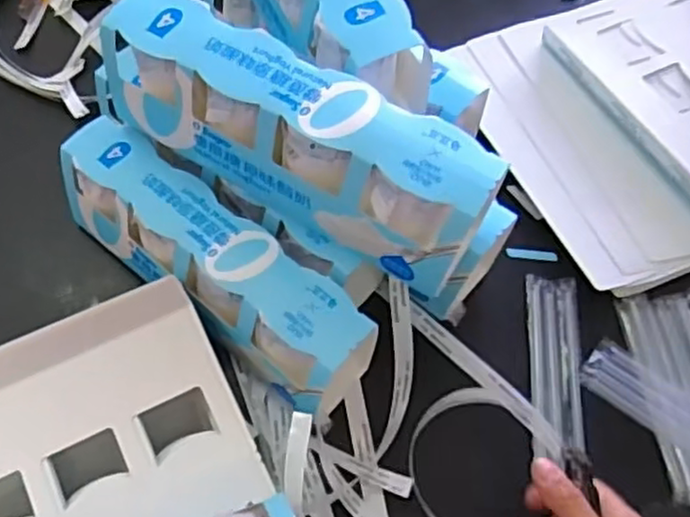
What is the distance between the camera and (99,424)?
45.1 centimetres

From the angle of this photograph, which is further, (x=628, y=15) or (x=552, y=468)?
(x=628, y=15)

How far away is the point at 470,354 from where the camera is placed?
22.03 inches

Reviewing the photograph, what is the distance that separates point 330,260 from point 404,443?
0.143 meters

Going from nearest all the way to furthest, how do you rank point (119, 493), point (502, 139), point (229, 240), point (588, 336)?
point (119, 493) → point (229, 240) → point (588, 336) → point (502, 139)

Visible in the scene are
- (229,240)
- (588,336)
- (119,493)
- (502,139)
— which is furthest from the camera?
(502,139)

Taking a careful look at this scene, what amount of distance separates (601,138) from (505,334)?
0.194 metres

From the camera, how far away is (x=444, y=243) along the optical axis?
0.407m

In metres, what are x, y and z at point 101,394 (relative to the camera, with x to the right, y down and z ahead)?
(-0.165, 0.092, 0.455)

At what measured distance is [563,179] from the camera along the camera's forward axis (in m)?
0.616

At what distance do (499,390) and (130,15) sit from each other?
14.79 inches

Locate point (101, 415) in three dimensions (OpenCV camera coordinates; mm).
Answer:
(-164, 105, 453)

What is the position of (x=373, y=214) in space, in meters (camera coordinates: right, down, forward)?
(0.015, -0.027, 0.434)

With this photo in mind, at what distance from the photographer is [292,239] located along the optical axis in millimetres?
500

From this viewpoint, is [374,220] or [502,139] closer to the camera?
[374,220]

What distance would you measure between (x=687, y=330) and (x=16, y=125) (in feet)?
1.959

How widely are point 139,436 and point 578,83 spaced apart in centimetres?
48.2

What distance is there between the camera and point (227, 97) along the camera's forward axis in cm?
43.0

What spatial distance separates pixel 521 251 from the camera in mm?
604

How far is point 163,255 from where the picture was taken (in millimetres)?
505

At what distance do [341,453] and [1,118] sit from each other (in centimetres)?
44.1

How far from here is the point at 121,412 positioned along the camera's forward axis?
0.455m

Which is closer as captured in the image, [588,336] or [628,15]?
[588,336]
